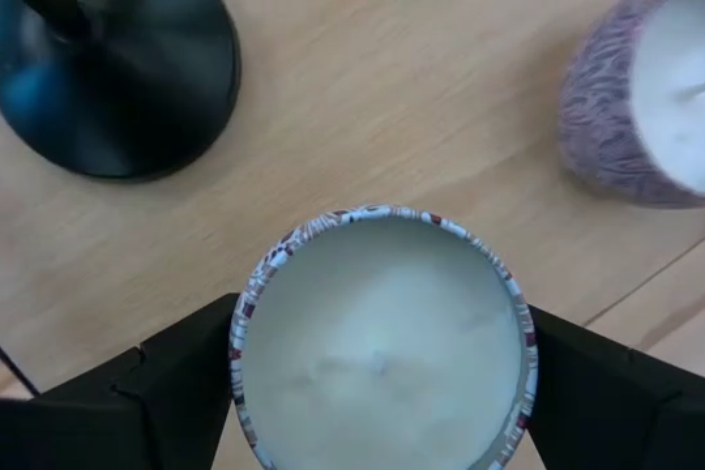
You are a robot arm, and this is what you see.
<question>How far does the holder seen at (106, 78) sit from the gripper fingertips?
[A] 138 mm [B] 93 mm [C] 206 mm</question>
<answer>[B] 93 mm</answer>
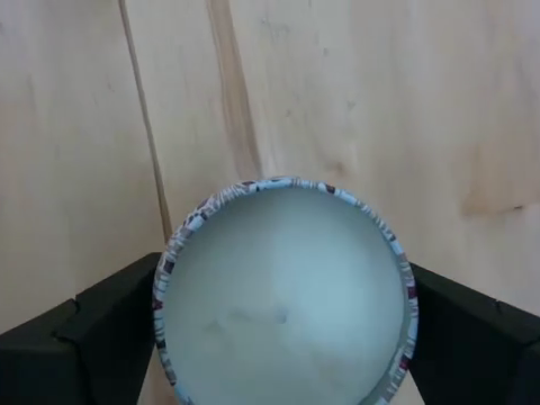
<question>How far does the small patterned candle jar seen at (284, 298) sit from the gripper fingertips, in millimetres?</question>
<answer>23 mm</answer>
